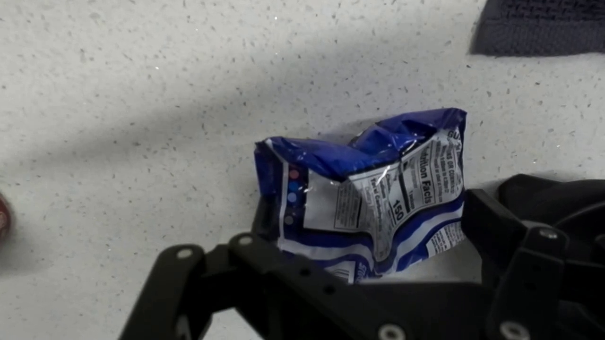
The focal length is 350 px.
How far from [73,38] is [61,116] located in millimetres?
48

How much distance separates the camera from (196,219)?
0.240 meters

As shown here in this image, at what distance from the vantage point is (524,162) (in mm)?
227

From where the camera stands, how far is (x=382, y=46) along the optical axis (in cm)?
19.0

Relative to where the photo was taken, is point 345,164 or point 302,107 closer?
point 345,164

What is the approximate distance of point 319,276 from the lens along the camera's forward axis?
91 mm

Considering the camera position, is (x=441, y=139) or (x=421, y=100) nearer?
(x=441, y=139)

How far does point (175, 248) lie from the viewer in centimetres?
10.8

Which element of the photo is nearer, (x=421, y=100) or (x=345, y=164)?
(x=345, y=164)

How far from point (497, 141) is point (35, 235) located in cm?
31.9

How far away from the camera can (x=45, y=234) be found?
0.802 feet

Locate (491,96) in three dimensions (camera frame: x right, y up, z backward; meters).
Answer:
(0.110, 0.044, -0.205)

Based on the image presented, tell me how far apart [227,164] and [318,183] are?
0.270 ft

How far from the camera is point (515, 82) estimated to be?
0.202 m

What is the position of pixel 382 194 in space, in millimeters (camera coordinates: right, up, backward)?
(38, -12, -170)

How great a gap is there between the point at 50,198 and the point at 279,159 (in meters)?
0.175

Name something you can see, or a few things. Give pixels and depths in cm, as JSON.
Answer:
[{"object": "bag", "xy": [373, 198], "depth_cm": 16.8}]

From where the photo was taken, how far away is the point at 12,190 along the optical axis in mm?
228
